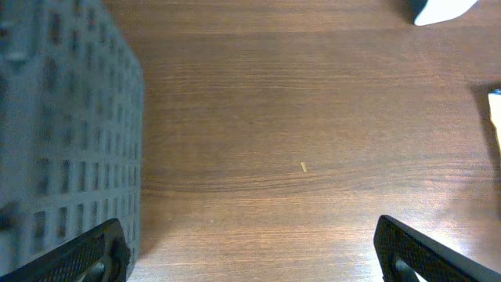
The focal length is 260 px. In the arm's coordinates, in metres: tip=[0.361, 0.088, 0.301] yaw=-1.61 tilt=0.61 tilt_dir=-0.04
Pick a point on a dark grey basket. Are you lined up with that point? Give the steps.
Dark grey basket: at (72, 85)
Going straight down, the gripper lands at: (252, 194)
Gap right in the image ≈ -0.152 m
Gap up in the image ≈ 0.097 m
Image right, in the arm's axes = (cos(yaw), sin(yaw)) = (cos(-1.61), sin(-1.61)) = (-0.039, -0.999)
Image up, in the arm's axes = (-sin(yaw), cos(yaw)) = (0.999, -0.039)
Move = gap right × image right + gap up × image up = -0.152 × (-0.039, -0.999) + 0.097 × (0.999, -0.039) = (0.103, 0.148) m
Goal = tip + move = (0.361, 0.088) + (0.103, 0.148) = (0.464, 0.236) m
Length of the move = √(0.103² + 0.148²) = 0.180 m
Lined up (within 0.02 m)? 0.180 ≥ 0.02, so no
